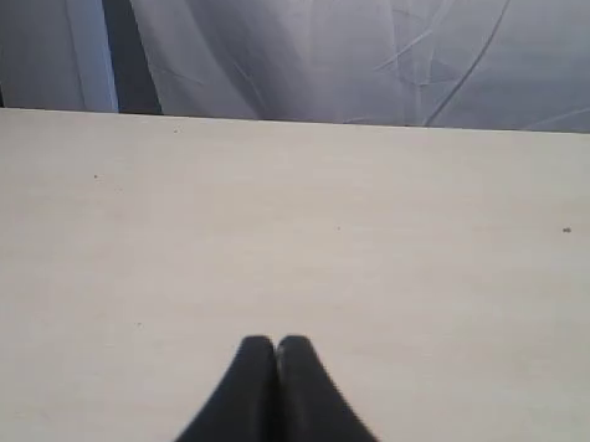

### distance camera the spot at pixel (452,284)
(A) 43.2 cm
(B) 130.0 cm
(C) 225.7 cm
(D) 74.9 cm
(A)

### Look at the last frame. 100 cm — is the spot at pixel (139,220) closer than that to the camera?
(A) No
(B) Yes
(B)

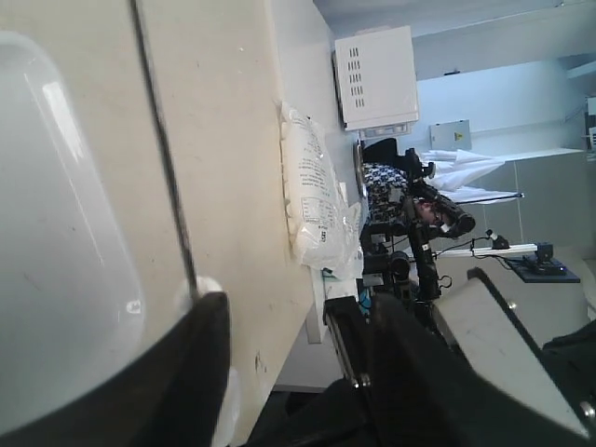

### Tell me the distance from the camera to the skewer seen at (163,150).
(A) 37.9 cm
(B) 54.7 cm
(A)

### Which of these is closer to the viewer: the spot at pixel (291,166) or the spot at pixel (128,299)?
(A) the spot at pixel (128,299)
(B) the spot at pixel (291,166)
(A)

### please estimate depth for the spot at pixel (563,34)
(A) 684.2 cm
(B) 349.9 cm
(B)

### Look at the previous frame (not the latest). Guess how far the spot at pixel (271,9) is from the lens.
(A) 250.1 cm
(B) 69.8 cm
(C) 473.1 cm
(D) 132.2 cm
(B)

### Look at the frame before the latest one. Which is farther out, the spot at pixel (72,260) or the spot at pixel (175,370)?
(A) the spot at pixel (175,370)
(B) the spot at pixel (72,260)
(B)

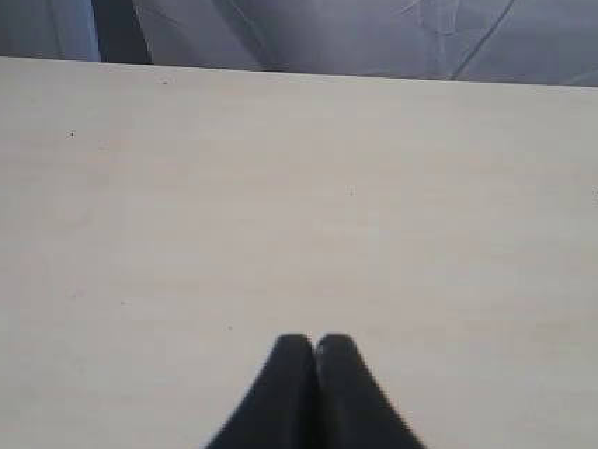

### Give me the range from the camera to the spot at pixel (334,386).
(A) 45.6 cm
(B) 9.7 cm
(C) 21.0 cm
(B)

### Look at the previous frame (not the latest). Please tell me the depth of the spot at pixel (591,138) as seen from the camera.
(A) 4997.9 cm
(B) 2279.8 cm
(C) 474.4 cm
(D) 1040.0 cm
(C)

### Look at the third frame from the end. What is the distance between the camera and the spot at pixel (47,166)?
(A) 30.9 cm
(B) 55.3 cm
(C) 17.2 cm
(B)

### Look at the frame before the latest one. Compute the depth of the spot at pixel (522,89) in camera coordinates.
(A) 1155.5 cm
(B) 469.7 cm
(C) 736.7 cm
(B)

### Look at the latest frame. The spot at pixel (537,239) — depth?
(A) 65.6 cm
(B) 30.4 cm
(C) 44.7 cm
(C)

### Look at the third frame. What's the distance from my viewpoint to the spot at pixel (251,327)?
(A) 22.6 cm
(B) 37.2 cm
(B)

